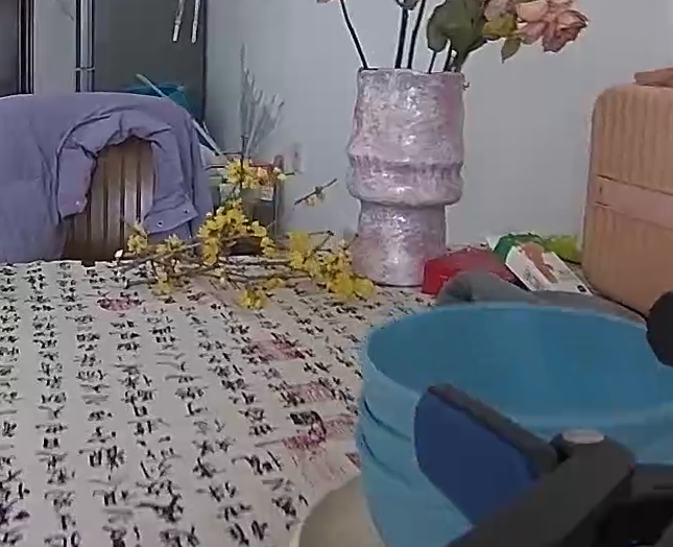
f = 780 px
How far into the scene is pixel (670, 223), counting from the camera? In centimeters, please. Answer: 70.1 centimeters
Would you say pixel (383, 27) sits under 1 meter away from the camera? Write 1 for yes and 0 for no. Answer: 0
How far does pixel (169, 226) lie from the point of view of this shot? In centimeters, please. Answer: 136.4 centimeters
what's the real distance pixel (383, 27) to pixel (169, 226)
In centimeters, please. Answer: 68.9 centimeters
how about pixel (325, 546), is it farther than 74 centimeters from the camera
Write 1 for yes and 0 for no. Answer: 0
